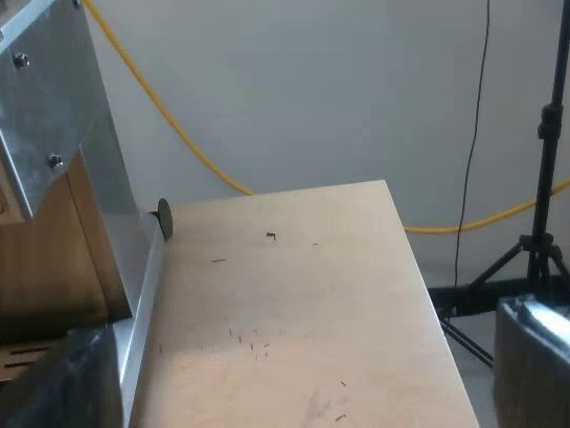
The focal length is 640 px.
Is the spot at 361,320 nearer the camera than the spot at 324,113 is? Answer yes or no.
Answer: Yes
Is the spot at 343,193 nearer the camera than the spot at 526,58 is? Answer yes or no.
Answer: Yes
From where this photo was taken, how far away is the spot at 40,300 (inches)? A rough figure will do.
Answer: 23
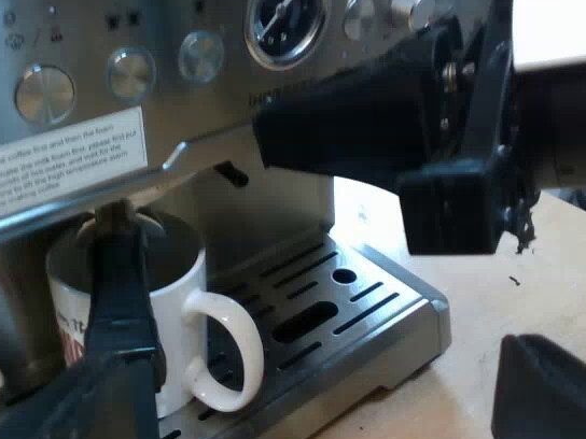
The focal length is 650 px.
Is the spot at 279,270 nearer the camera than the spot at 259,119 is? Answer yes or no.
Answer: No
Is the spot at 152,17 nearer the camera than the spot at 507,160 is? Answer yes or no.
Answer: No
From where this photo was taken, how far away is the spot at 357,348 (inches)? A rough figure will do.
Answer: 17
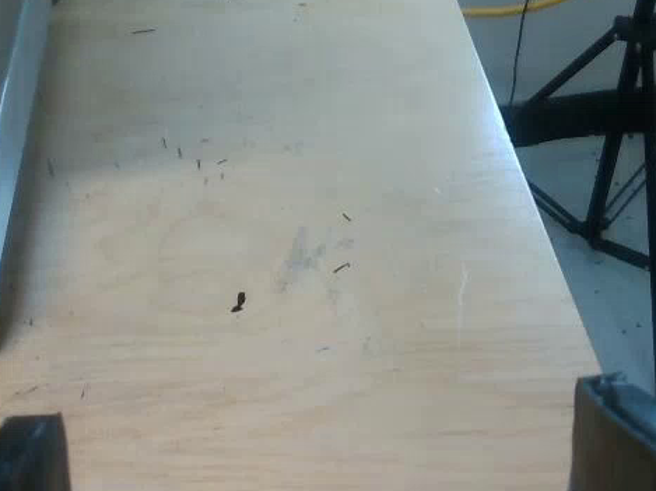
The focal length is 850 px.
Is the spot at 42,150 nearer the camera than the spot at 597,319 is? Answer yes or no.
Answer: Yes
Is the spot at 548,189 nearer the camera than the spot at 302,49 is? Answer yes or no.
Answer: No
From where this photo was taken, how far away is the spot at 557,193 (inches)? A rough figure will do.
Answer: 60
